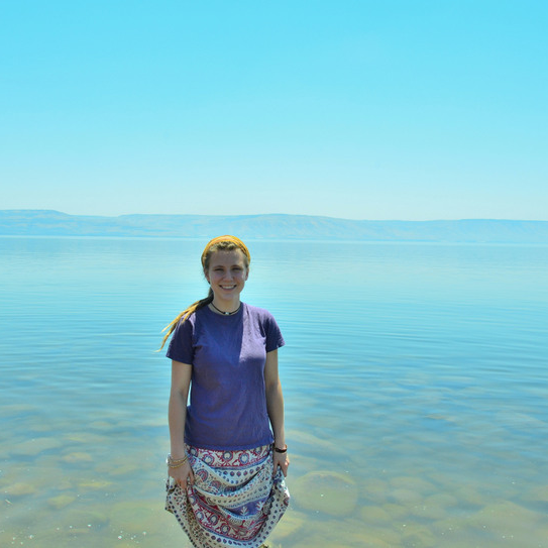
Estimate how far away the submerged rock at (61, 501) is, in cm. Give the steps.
Opposite edges: (49, 505), (75, 497)
Physical span ≈ 24.2 cm
Apparent span = √((75 − 49)² + (505 − 497)²) = 27 px
Focal length ≈ 630 px
Distance = focal length × physical span ÷ apparent span = 630 × 24.2 ÷ 27 = 564.7 cm
